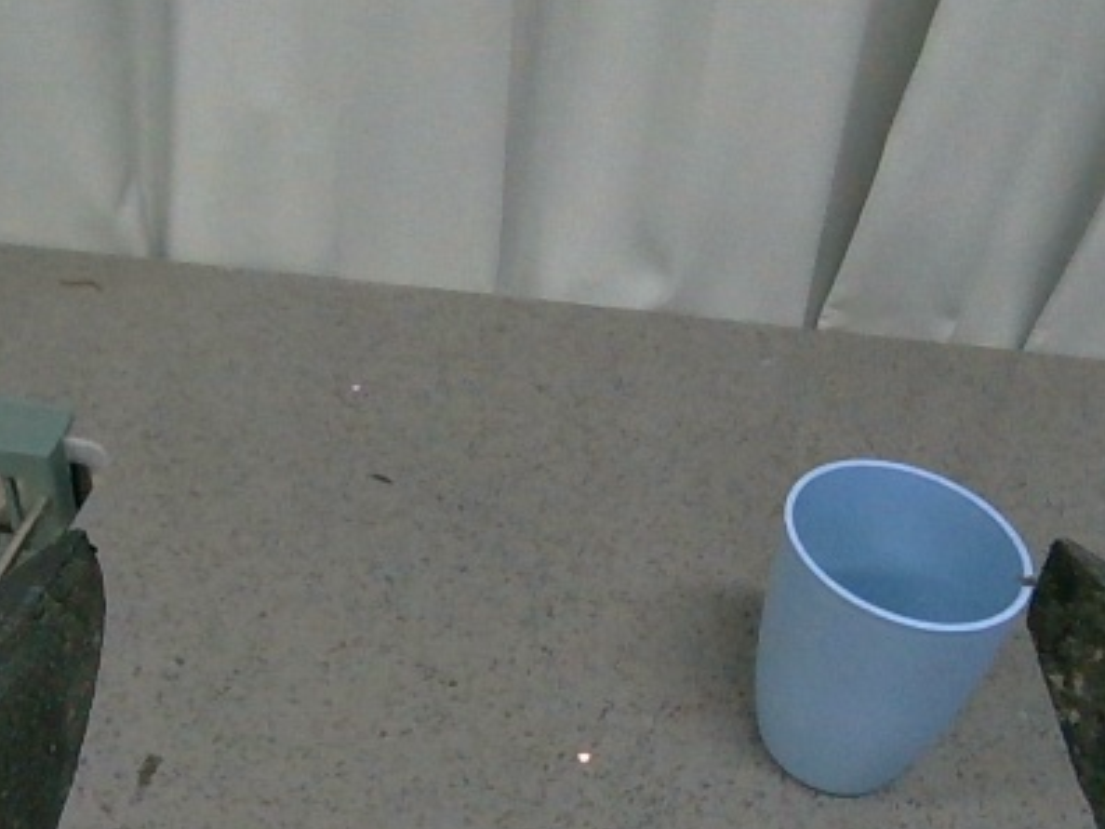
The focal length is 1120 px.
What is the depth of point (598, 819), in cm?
38.5
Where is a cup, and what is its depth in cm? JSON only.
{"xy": [899, 587], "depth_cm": 40.5}
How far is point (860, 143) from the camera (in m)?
0.61
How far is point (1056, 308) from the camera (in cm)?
64.7
